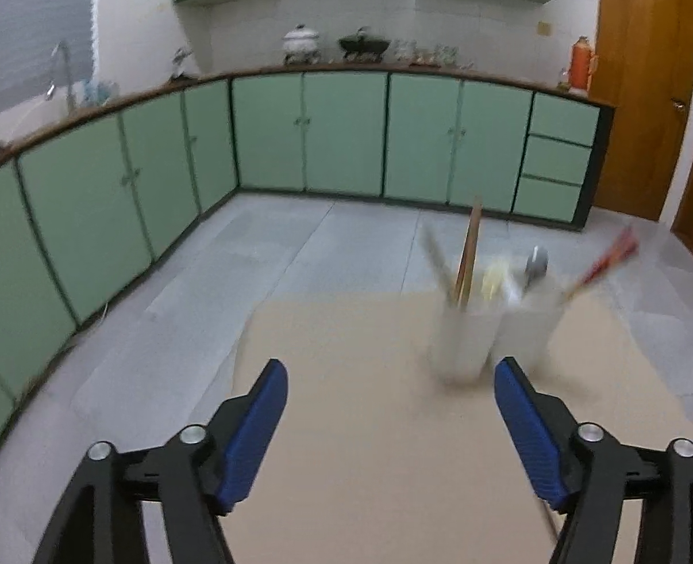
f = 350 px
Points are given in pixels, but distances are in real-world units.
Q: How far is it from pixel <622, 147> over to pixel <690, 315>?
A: 130.6 centimeters or so.
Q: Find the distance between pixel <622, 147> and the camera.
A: Approximately 173.4 centimeters.
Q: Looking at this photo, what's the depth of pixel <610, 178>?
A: It's roughly 189.5 centimeters from the lens.
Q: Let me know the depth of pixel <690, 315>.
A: About 108.7 centimeters.
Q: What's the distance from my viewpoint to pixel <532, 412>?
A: I'd say 8.0 centimeters.
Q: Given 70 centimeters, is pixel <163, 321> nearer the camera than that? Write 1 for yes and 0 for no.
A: 0
